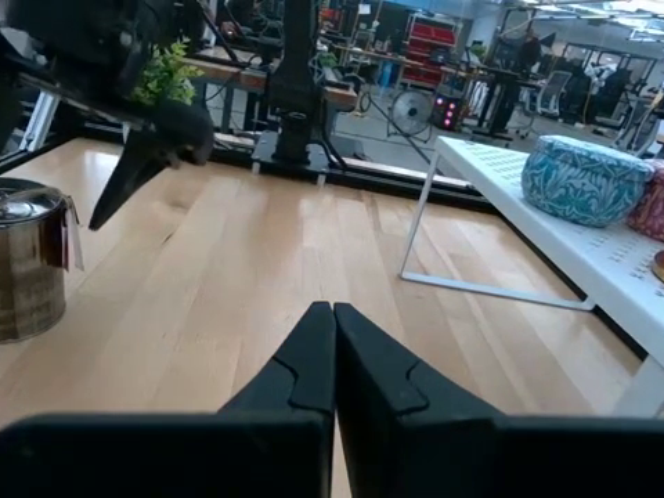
Along the camera's viewing axis, pixel [172, 199] is 54.2 centimeters out.
The estimated depth of pixel [201, 220] from the camera is 50.9 centimeters.
When pixel [80, 122] and pixel [625, 130] are compared by distance to the camera, the closer is pixel [80, 122].
Pixel [80, 122] lies at a distance from pixel [201, 220] of about 34.9 centimeters.
Looking through the camera, pixel [621, 93] is about 389.5 centimeters away.
The range from the camera to pixel [527, 205] is 28.0 centimeters.
The z-distance from the camera to pixel [657, 122] is 361.8 centimeters.
The distance from pixel [625, 130] to pixel [172, 199] is 433.6 centimeters.
